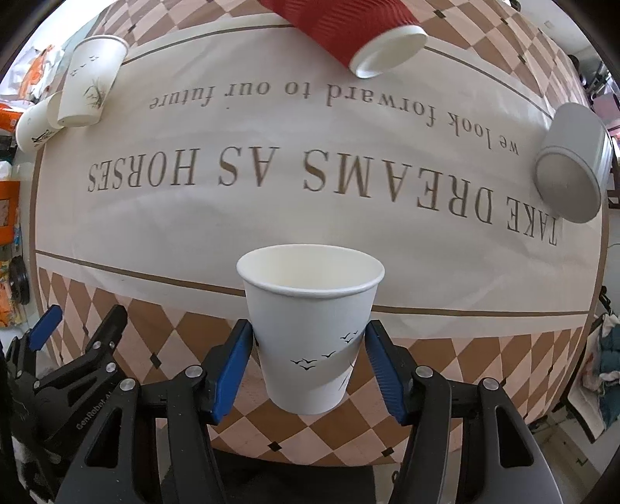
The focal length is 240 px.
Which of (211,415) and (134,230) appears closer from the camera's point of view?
(211,415)

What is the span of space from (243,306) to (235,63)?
19.5 cm

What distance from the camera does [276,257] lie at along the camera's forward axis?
0.13 metres

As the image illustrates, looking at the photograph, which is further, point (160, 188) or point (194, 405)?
point (160, 188)

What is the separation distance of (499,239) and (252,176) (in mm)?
201

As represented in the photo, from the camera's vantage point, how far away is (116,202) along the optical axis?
0.16 m

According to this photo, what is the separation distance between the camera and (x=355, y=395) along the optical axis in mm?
178

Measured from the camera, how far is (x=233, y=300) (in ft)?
0.55

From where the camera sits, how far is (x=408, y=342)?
168 millimetres

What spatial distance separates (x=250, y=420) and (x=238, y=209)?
190mm

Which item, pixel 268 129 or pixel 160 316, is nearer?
pixel 268 129

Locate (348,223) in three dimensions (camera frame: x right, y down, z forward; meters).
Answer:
(0.027, -0.026, 0.155)

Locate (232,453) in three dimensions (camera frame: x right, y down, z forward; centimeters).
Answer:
(-8.6, 21.7, 19.9)

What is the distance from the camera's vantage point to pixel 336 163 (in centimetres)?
14.9

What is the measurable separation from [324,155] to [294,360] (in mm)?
126

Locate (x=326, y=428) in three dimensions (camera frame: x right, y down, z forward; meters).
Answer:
(0.017, 0.157, 0.186)

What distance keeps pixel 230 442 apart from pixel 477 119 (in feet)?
1.29

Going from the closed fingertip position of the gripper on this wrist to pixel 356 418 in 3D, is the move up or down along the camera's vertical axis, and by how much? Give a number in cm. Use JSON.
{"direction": "down", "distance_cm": 10.6}

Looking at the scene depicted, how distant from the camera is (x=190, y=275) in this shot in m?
0.17

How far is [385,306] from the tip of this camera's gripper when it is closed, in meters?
0.06

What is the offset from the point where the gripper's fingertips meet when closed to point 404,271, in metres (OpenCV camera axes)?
(0.067, -0.031, 0.030)

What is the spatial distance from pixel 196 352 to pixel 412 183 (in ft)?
0.70

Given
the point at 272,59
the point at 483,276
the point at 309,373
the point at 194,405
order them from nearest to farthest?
the point at 194,405
the point at 309,373
the point at 272,59
the point at 483,276

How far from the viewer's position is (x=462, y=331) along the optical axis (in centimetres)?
16.5

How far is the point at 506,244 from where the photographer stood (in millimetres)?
151

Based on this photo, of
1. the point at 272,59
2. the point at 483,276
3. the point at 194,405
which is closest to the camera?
the point at 194,405

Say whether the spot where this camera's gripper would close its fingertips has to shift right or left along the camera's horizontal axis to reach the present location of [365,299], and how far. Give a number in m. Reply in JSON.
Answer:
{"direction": "right", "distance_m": 0.022}
